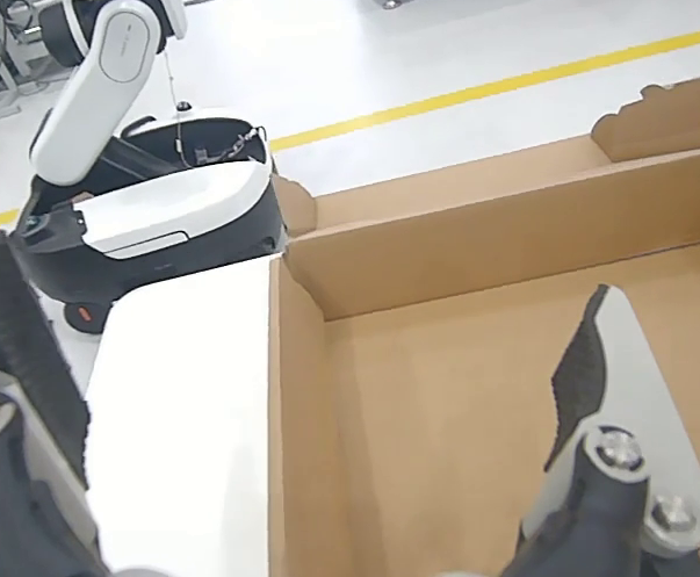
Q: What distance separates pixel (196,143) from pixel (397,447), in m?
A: 1.445 metres
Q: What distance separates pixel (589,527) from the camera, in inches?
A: 3.0 inches
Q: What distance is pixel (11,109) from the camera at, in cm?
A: 291.6 centimetres
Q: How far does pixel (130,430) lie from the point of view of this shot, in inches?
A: 14.8 inches
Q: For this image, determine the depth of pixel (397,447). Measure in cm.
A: 32.6 centimetres
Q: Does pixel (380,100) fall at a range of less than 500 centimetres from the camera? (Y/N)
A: Y
